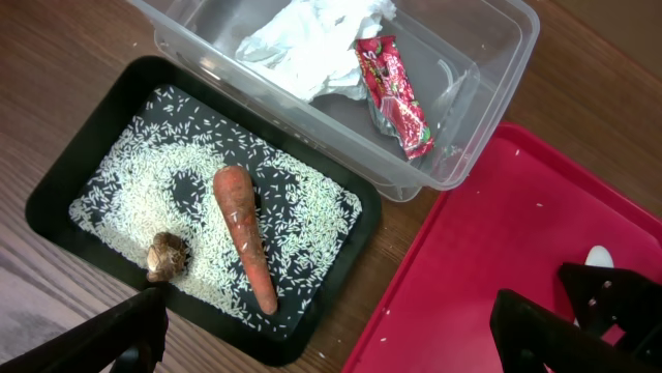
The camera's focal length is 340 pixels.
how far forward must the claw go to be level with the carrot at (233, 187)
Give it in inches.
About 8 inches.
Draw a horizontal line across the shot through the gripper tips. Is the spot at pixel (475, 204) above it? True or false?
True.
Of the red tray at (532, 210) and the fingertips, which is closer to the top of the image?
The red tray at (532, 210).
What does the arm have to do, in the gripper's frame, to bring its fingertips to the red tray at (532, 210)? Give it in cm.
23 centimeters right / 12 centimeters down / 26 centimeters forward.
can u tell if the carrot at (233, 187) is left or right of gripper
Left.
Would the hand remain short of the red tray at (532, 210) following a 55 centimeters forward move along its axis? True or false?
False.
